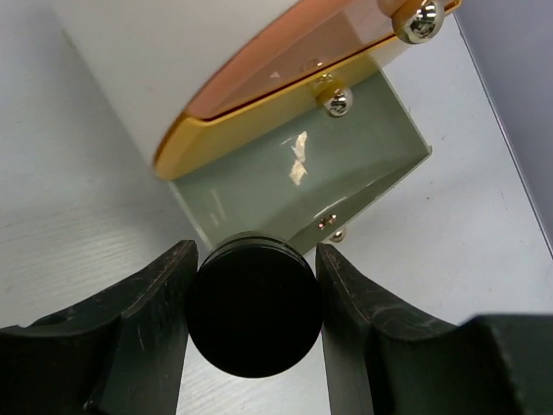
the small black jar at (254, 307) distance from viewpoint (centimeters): 12
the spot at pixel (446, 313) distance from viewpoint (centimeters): 43
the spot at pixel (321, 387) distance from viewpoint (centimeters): 34
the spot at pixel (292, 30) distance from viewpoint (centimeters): 13
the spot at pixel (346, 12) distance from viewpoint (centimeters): 14
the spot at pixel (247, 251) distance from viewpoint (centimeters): 12
